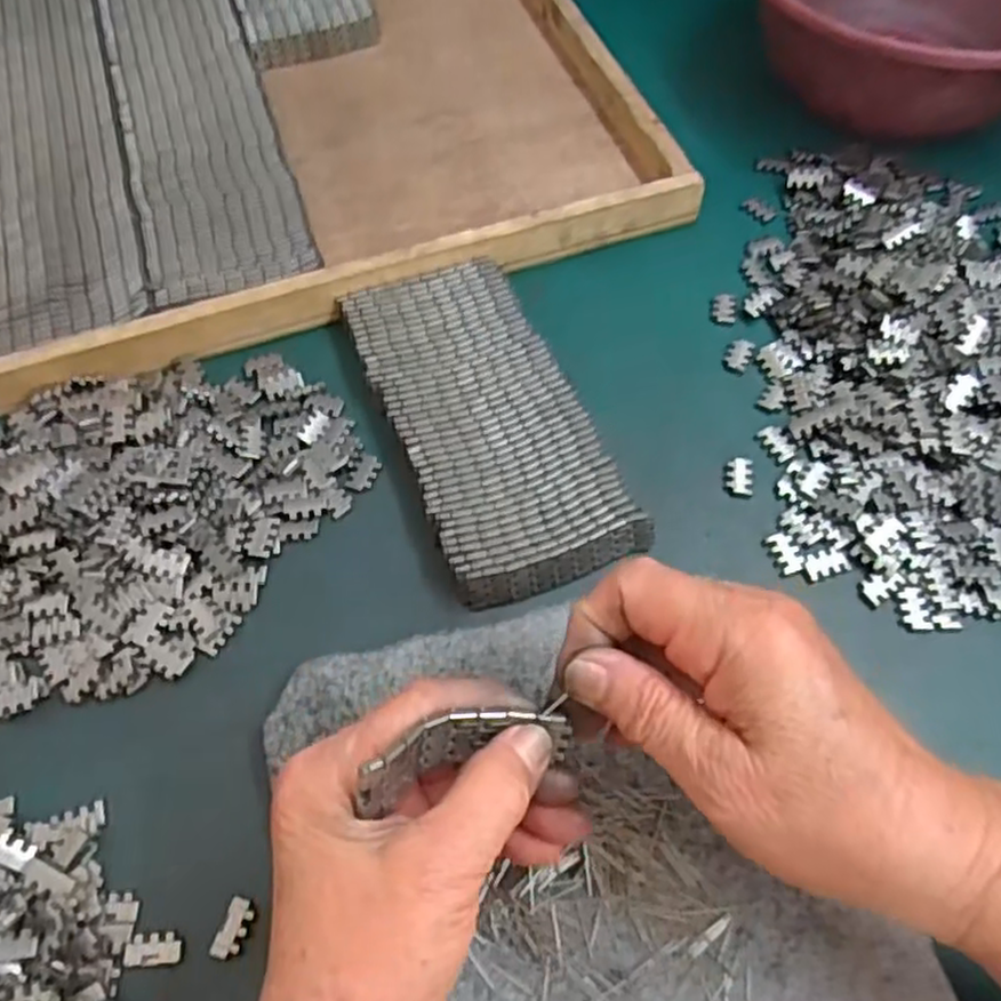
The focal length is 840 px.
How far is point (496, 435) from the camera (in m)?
0.397
